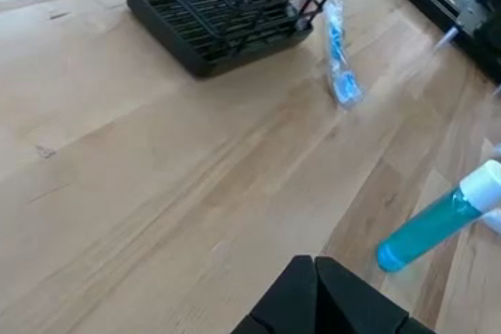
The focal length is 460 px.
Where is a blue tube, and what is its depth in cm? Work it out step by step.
Pixel: (452, 212)
Edge pixels: (377, 262), (467, 202)
Size in pixels = √((467 − 377)² + (262 − 202)²) = 108 px
True size ≈ 5.9 cm
Distance from the camera = focal length × true size ÷ size in pixels = 460 × 5.9 ÷ 108 = 25.1 cm
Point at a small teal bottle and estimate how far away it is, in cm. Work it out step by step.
Pixel: (488, 186)
Edge pixels: (434, 203), (454, 232)
Size in pixels = √((454 − 434)² + (232 − 203)²) = 35 px
True size ≈ 1.9 cm
Distance from the camera = focal length × true size ÷ size in pixels = 460 × 1.9 ÷ 35 = 25.0 cm
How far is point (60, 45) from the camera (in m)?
0.23
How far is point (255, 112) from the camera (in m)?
0.28
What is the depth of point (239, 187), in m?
0.24
